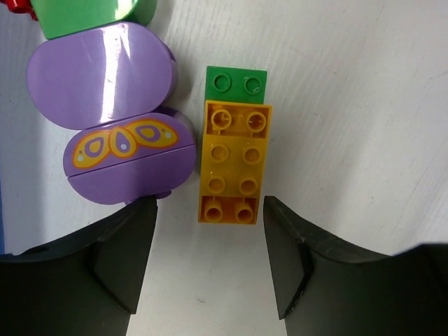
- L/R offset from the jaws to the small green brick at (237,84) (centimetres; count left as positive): -1.5
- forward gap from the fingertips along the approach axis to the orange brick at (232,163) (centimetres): 0.8
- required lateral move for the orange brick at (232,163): right
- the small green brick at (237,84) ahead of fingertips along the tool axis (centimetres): 4.4
